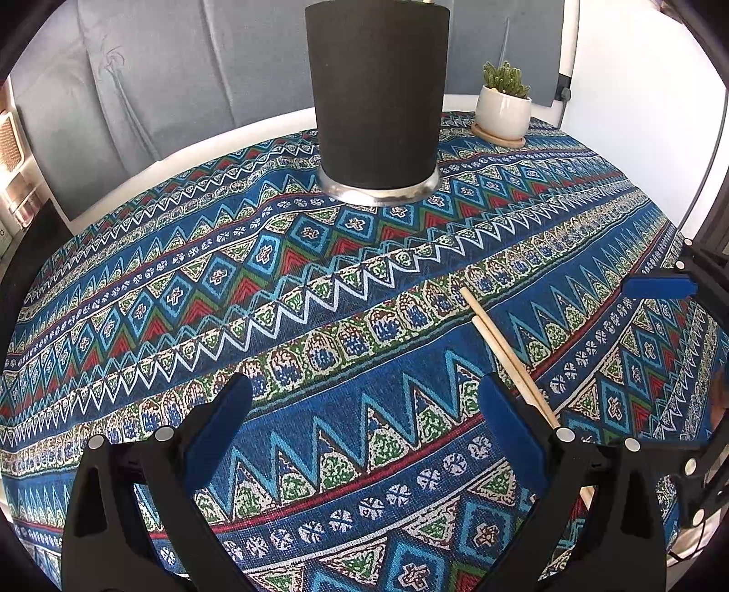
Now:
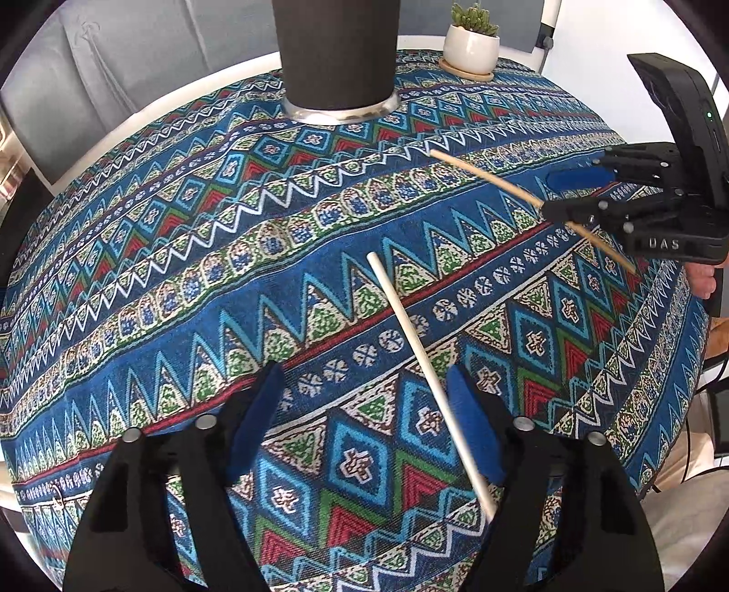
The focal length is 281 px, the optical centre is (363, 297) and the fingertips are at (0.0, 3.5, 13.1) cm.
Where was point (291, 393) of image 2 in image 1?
[350, 515]
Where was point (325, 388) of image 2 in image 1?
[387, 511]
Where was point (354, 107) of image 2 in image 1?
[396, 187]
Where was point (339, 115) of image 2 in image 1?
[380, 195]
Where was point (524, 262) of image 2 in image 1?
[576, 367]
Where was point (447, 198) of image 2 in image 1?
[504, 301]
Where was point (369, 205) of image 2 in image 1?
[428, 313]
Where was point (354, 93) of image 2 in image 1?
[395, 171]
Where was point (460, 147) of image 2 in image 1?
[511, 236]
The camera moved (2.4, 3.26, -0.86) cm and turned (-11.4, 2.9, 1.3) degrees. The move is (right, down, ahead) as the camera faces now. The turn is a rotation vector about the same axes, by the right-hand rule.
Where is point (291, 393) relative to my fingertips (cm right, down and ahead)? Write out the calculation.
Same point in image 1: (350, 515)
Lens distortion: too large to triangulate
Estimated depth ≈ 11.9 cm
Right of the camera ≈ -3.3 cm
Down from the camera ≈ 4.3 cm
Offset = (right, down, depth) - fingertips = (-3.3, 4.3, 11.9) - (0.0, 3.5, 13.1) = (-3.3, 0.8, -1.2) cm
Between the fingers? maybe
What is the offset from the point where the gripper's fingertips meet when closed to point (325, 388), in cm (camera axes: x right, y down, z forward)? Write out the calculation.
Same point in image 1: (387, 511)
Lens distortion: too large to triangulate
Estimated depth ≈ 12.1 cm
Right of the camera ≈ -1.7 cm
Down from the camera ≈ 4.1 cm
Offset = (right, down, depth) - fingertips = (-1.7, 4.1, 12.1) - (0.0, 3.5, 13.1) = (-1.7, 0.6, -1.0) cm
Between the fingers? yes
